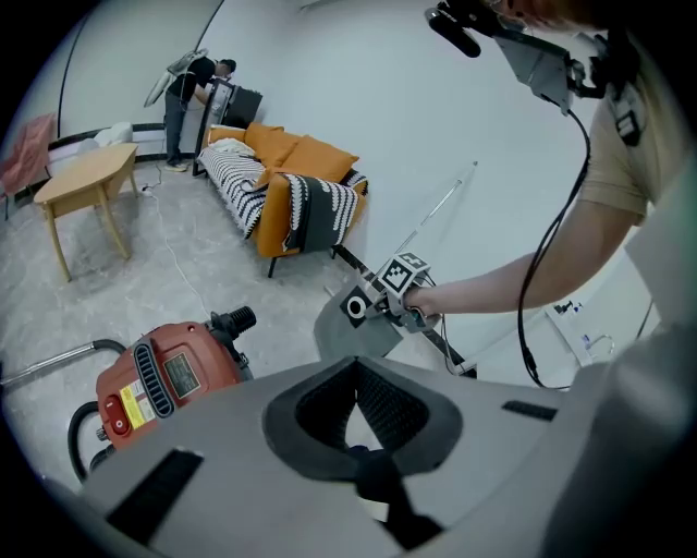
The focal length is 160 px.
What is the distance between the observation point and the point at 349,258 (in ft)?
4.502

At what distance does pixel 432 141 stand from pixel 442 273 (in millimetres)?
839

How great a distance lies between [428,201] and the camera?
0.917 metres

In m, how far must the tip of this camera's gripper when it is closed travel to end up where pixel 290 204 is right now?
0.679

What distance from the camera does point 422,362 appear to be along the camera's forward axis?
3.239 feet

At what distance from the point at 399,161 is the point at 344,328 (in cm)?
106.3

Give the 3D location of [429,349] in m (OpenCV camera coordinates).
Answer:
(0.569, 0.525, 1.113)

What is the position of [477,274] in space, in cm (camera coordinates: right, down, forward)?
(77.1, -2.9, 88.6)

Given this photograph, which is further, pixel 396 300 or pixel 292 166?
pixel 292 166

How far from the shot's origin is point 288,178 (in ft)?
1.869

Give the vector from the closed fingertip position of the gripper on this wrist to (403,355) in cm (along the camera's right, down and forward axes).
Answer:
(30.8, 43.0, 84.9)

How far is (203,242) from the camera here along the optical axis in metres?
0.807

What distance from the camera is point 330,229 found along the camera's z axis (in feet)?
2.949

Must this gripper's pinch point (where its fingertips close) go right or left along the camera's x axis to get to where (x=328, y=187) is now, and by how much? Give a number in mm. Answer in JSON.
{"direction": "left", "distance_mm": 127}

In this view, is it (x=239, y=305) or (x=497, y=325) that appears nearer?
(x=239, y=305)

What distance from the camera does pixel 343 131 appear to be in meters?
1.034

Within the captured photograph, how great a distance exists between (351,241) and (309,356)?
911 mm

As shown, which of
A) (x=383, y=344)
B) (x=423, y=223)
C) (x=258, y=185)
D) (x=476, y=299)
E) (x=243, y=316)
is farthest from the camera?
(x=423, y=223)

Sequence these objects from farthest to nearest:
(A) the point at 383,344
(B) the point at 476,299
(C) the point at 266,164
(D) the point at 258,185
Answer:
(C) the point at 266,164 → (D) the point at 258,185 → (A) the point at 383,344 → (B) the point at 476,299

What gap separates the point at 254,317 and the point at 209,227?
3.485 ft

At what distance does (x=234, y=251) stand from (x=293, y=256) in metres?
0.391

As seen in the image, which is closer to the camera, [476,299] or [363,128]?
[476,299]

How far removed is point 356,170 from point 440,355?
1.493 m

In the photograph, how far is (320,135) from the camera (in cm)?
114.3

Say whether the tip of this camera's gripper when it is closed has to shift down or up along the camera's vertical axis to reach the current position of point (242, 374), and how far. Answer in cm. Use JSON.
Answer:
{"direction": "down", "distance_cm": 10.4}

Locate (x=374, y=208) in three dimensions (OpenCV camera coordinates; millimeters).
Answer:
(150, -501, 1122)

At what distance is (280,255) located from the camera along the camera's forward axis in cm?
84.3
